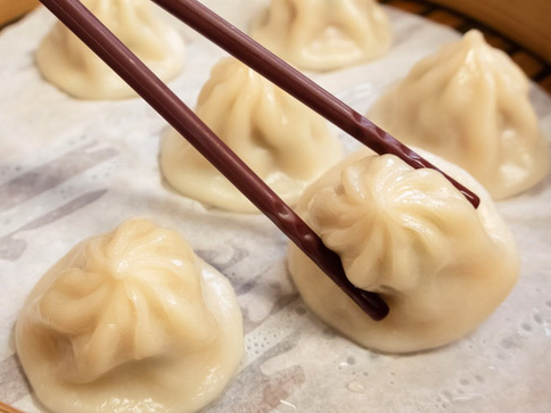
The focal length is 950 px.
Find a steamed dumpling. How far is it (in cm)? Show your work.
Pixel: (404, 252)
Edges: (297, 206), (504, 297)
Size in the image = sqrt((504 - 297)**2 + (297 - 206)**2) = 226 px
Physical size ~ 4.9 cm
Distance = focal length * physical size / size in the image = 950 * 4.9 / 226 = 20.6 cm
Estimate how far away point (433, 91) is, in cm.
25.9
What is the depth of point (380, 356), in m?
0.215
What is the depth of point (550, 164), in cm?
26.2
